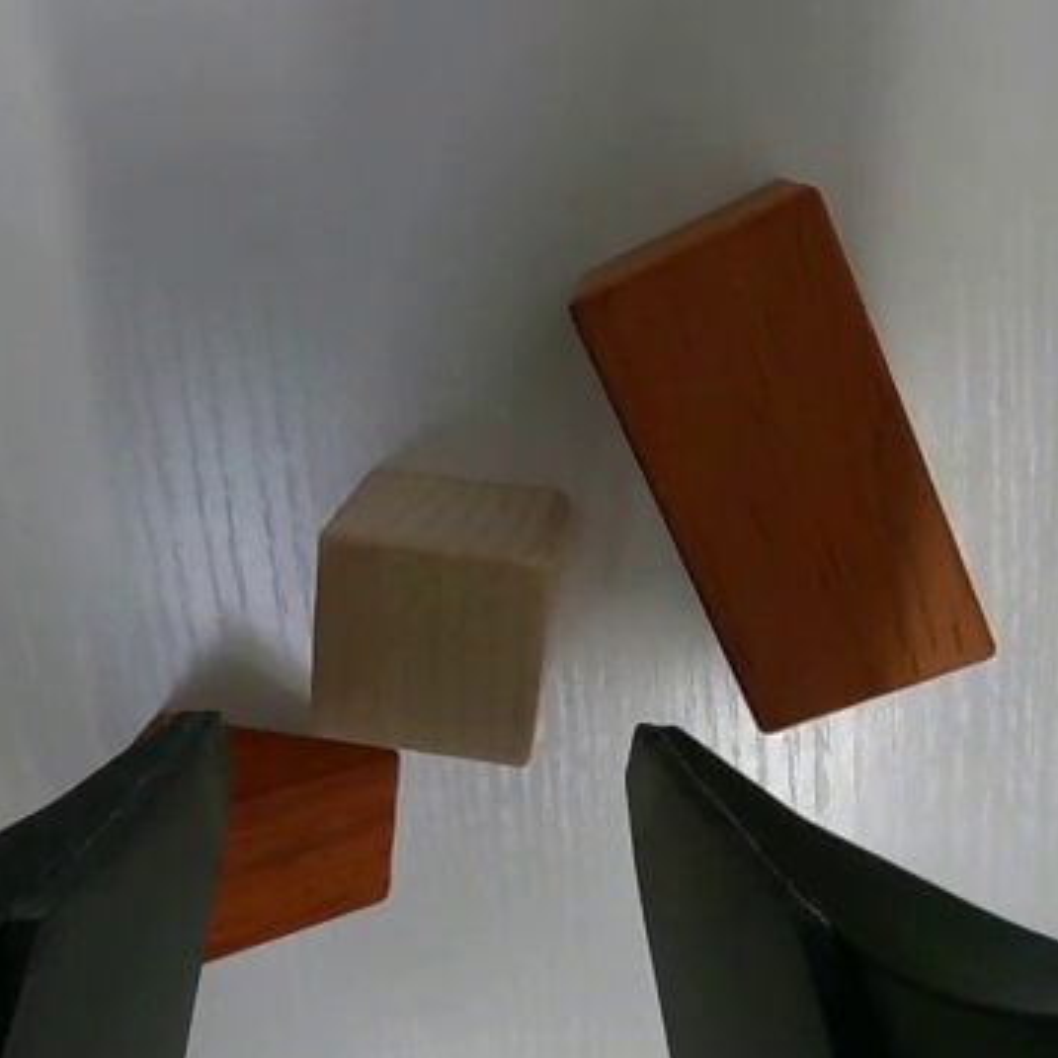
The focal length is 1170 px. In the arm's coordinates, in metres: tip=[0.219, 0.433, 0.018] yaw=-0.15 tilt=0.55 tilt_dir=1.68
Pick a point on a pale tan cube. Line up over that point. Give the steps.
Pale tan cube: at (440, 567)
Going straight down, the gripper lands at: (422, 736)
Error right in the image: about 0.002 m
Error up in the image: about 0.024 m
Image right, in the arm's axes = (cos(yaw), sin(yaw)) = (cos(-0.15), sin(-0.15)) = (0.989, -0.149)
Image up, in the arm's axes = (-sin(yaw), cos(yaw)) = (0.149, 0.989)
Move = error right * image right + error up * image up = 0.002 * (0.989, -0.149) + 0.024 * (0.149, 0.989) = (0.006, 0.023) m
Goal = tip + move = (0.219, 0.433) + (0.006, 0.023) = (0.225, 0.456) m
Distance to move = sqrt(0.006^2 + 0.023^2) = 0.024 m
Lined up before moving (within 0.02 m)? 0.024 >= 0.02, so no
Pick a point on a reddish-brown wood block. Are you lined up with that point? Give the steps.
Reddish-brown wood block: at (736, 357)
Going straight down, the gripper lands at: (422, 736)
Error right in the image: about 0.036 m
Error up in the image: about 0.050 m
Image right, in the arm's axes = (cos(yaw), sin(yaw)) = (cos(-0.15), sin(-0.15)) = (0.989, -0.149)
Image up, in the arm's axes = (-sin(yaw), cos(yaw)) = (0.149, 0.989)
Move = error right * image right + error up * image up = 0.036 * (0.989, -0.149) + 0.050 * (0.149, 0.989) = (0.043, 0.044) m
Goal = tip + move = (0.219, 0.433) + (0.043, 0.044) = (0.262, 0.477) m
Distance to move = sqrt(0.043^2 + 0.044^2) = 0.062 m
Lined up (within 0.02 m)? 0.062 >= 0.02, so no
